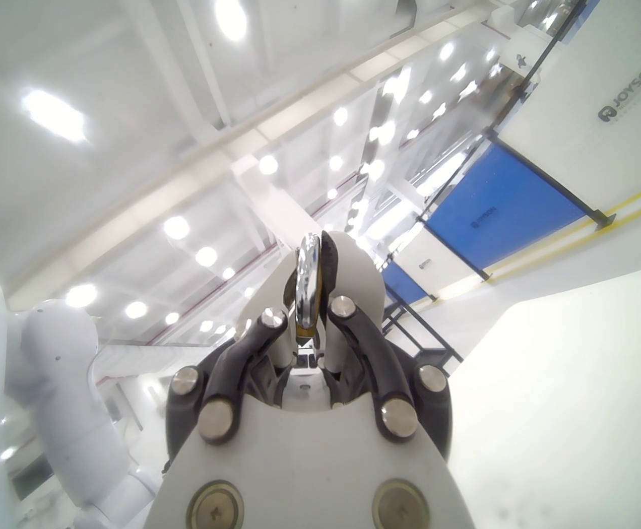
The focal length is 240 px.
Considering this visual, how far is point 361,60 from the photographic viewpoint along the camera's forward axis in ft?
8.280

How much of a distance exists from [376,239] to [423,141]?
207.7 cm

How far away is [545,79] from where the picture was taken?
4.636ft

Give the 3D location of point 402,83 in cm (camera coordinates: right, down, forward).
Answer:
(105.3, -231.0, 295.7)

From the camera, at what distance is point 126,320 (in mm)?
3254

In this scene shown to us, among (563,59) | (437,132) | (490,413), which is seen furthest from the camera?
(437,132)

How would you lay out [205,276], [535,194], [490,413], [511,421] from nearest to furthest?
1. [511,421]
2. [490,413]
3. [535,194]
4. [205,276]

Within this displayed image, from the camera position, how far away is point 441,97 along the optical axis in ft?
12.348

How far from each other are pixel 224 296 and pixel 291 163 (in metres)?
2.779

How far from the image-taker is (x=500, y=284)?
261.9 cm

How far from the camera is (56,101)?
1.336 metres

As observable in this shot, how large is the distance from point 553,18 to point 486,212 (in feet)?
11.456

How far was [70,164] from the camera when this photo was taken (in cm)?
165.0

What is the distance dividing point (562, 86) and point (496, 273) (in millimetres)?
2057

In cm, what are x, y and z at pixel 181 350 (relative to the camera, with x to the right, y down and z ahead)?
(-269.5, 167.9, 460.6)

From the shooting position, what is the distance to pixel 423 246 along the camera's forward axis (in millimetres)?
3634

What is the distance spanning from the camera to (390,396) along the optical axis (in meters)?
0.068

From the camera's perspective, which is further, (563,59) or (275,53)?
(275,53)

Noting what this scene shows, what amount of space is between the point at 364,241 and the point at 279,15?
13.547 ft

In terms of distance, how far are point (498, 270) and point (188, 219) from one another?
370.5 cm

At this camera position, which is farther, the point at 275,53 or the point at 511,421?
the point at 275,53

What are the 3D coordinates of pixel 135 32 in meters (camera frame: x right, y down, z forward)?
(-1.211, -1.517, 1.370)
